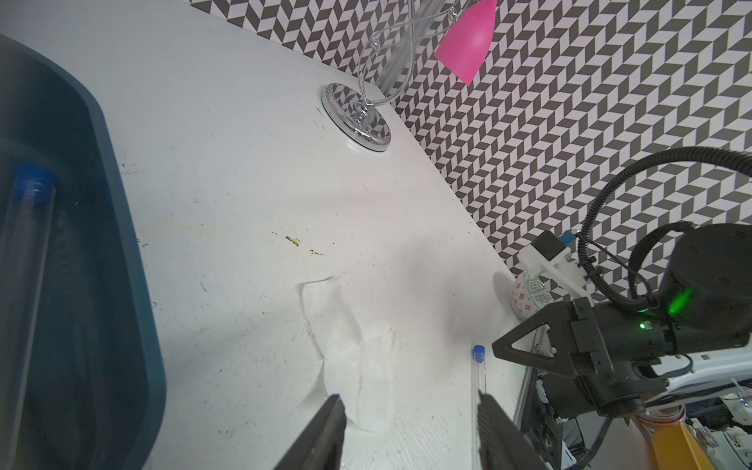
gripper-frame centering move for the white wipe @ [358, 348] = 37 mm left, 110 mm down.
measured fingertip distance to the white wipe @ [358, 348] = 173 mm.
